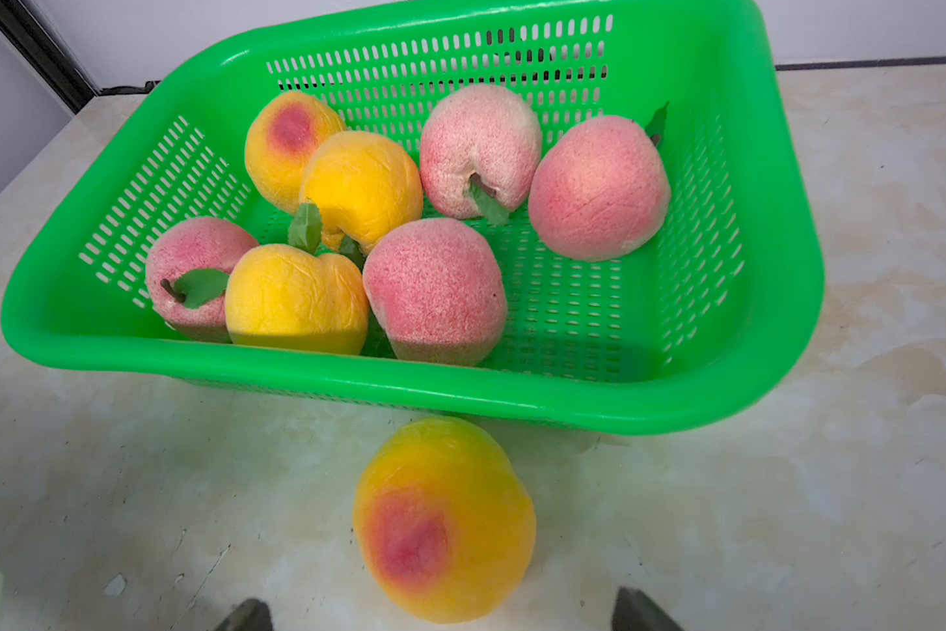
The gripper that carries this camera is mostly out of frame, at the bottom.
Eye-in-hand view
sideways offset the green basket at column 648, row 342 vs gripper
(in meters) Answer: right 0.113
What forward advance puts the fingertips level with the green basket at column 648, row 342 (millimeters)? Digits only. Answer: 164
